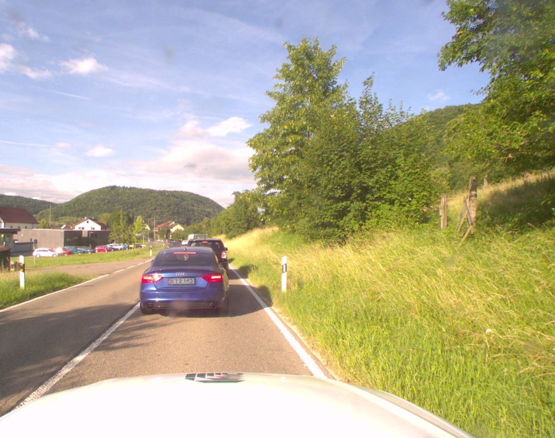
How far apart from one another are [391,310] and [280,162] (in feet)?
57.1

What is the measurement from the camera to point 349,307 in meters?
6.63

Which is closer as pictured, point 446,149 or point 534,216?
point 446,149

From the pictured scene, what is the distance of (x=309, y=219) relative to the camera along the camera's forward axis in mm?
21276

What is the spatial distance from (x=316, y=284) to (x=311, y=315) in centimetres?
333

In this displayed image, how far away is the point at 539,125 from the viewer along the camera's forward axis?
664 centimetres

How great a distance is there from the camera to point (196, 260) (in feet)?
21.4

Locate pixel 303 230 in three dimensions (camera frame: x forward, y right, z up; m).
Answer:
(21.74, 1.28, -0.72)

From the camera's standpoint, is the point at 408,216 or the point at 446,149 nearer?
the point at 446,149

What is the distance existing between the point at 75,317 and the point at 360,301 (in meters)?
5.49

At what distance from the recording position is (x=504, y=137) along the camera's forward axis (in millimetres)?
7525

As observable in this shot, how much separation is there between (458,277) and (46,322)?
24.4 ft

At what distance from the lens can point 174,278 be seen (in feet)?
21.4

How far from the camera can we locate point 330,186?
56.9 feet

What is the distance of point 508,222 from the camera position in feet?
33.8

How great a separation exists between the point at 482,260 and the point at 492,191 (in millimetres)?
11766

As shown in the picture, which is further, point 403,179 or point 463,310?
point 403,179

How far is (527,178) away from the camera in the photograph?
57.1 feet

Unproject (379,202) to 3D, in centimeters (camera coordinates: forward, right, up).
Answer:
(1965, 494, 81)

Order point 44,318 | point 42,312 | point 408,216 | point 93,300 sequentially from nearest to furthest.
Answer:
point 44,318 → point 42,312 → point 93,300 → point 408,216

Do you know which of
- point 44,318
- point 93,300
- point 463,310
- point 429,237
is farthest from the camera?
point 429,237

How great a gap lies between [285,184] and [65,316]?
1837cm

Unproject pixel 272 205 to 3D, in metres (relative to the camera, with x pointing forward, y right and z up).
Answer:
(27.42, -0.65, 0.98)
